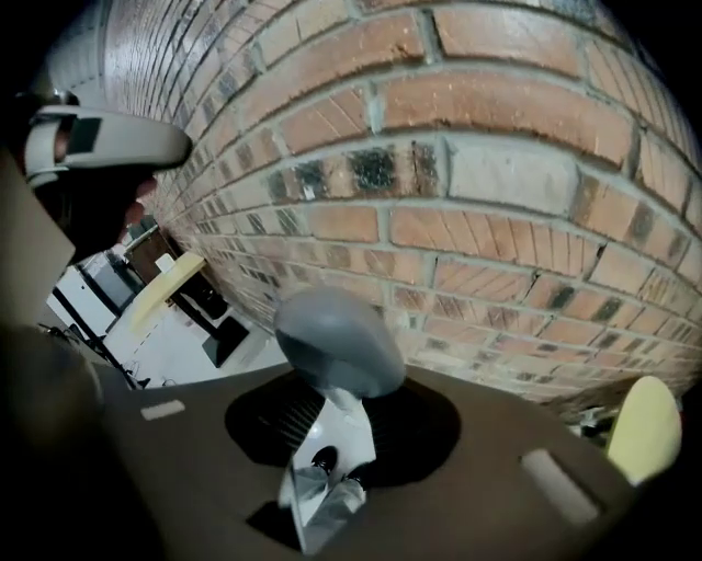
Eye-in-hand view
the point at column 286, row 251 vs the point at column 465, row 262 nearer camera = The point at column 465, row 262.
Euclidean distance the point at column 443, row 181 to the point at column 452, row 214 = 0.03 m.
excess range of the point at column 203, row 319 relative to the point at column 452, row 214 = 0.91 m.
